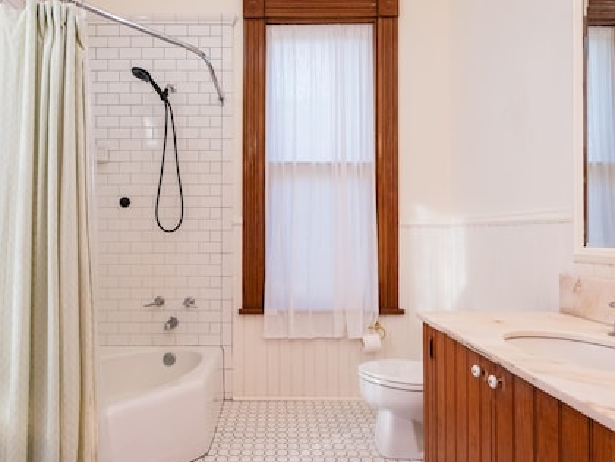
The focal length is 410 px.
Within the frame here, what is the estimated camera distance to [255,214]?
2.64 meters

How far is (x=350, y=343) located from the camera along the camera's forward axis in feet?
8.88

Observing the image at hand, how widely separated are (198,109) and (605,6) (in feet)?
6.76

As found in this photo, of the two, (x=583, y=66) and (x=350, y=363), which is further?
(x=350, y=363)

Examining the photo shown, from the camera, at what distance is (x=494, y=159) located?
2210 millimetres

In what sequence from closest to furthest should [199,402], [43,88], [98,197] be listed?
1. [43,88]
2. [199,402]
3. [98,197]

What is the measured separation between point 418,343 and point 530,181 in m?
1.30

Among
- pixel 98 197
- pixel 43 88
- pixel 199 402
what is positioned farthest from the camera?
pixel 98 197

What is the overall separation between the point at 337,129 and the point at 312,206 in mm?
513

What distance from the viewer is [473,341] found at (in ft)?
3.83

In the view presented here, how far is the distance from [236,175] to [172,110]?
0.58 meters

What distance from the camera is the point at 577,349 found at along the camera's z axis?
50.5 inches

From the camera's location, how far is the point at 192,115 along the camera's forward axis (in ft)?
8.62

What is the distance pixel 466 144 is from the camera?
252 cm

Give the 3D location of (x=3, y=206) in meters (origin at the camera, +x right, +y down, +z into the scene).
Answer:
(-1.11, -0.09, 1.43)

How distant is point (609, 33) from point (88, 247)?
199 cm

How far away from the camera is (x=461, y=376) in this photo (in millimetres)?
1274

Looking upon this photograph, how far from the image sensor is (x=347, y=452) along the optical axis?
6.76ft

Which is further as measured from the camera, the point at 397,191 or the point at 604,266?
the point at 397,191

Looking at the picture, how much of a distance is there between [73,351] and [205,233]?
1283 millimetres

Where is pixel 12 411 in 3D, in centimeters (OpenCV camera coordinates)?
(-103, 63, 137)

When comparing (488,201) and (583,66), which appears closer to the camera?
(583,66)

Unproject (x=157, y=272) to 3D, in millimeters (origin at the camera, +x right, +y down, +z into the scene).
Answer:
(-975, 265, 2610)
